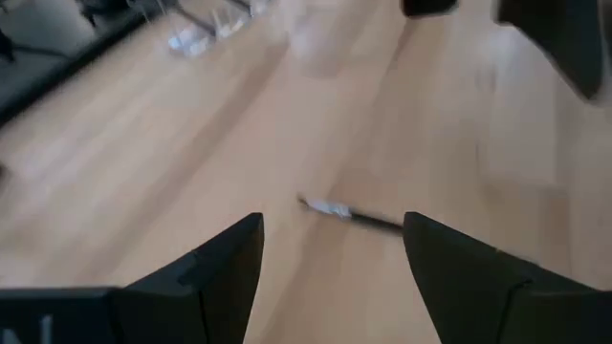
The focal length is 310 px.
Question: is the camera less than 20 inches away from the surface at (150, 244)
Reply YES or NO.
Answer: YES

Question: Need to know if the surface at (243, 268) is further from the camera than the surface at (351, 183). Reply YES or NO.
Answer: NO

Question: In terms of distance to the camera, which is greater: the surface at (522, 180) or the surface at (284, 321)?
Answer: surface at (522, 180)

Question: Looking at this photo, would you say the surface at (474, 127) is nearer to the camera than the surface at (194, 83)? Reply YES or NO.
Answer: YES

